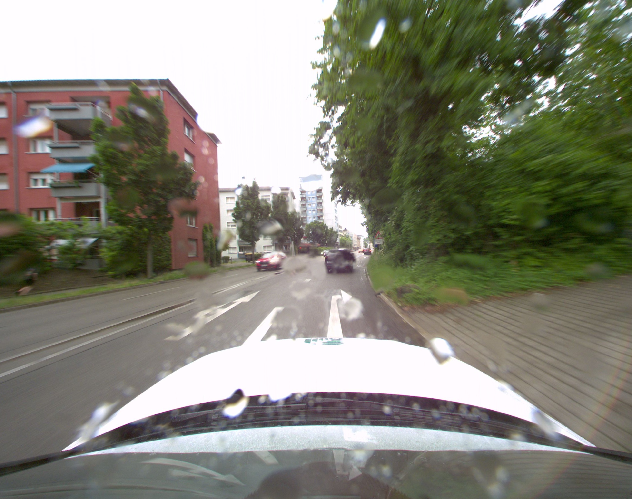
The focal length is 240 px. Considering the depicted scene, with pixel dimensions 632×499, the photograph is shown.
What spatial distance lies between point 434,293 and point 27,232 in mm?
17770

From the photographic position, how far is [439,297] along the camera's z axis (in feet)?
18.8

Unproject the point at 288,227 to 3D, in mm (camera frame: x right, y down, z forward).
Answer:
(-5594, -3461, 40880)

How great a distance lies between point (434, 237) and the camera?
6.80 m

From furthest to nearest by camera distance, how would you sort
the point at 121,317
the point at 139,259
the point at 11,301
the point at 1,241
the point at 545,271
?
the point at 139,259
the point at 1,241
the point at 11,301
the point at 121,317
the point at 545,271

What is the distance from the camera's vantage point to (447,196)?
6902 mm

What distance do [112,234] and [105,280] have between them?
296cm

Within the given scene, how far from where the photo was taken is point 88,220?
1587cm

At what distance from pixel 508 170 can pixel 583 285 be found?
2.90 m

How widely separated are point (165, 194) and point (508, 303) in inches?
648

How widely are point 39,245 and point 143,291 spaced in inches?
265

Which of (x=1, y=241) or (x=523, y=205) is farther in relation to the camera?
(x=1, y=241)

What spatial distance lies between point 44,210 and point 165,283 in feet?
49.1

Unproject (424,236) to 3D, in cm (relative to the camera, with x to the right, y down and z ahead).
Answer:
(328, -35, 747)

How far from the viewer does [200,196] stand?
24.2m

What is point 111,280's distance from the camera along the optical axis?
14.6 metres

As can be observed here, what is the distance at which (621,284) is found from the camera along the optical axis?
4532mm

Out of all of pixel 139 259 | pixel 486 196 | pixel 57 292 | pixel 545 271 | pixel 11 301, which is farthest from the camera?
pixel 139 259

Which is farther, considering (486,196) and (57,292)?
(57,292)

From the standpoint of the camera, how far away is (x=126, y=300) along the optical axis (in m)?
8.49

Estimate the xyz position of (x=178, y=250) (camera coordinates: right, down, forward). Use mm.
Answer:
(-11866, 160, 19727)

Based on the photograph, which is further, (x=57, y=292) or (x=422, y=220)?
(x=57, y=292)

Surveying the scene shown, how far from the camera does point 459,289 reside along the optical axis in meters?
5.85
